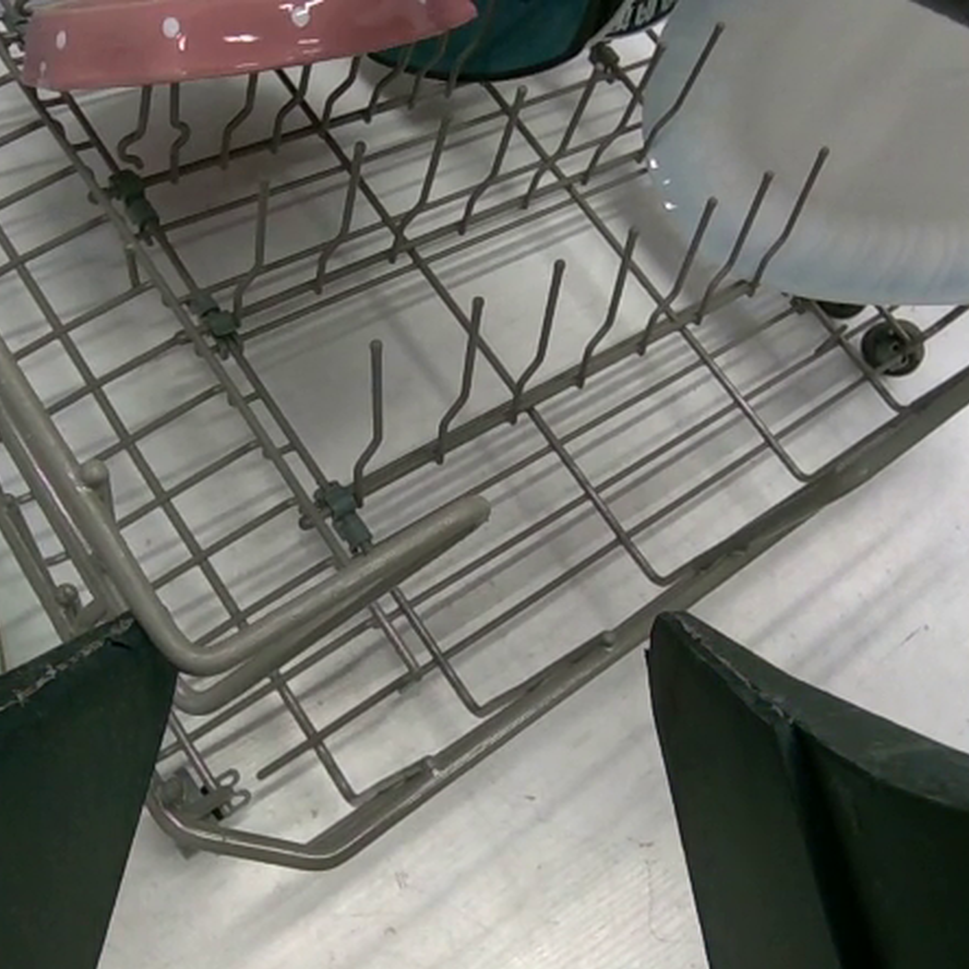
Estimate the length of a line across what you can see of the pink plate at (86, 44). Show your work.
Physical size ≈ 14.8 cm
Edge pixels: (27, 45), (402, 45)
Apparent size = 402 - 27 = 375 px
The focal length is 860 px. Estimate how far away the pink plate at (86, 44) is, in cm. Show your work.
Distance = focal length × physical size / apparent size = 860 × 14.8 / 375 = 33.9 cm
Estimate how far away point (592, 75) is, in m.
0.511
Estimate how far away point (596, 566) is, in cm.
42.7
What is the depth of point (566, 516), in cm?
43.3
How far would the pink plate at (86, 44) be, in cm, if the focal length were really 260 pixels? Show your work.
Distance = focal length × physical size / apparent size = 260 × 14.8 / 375 = 10.3 cm
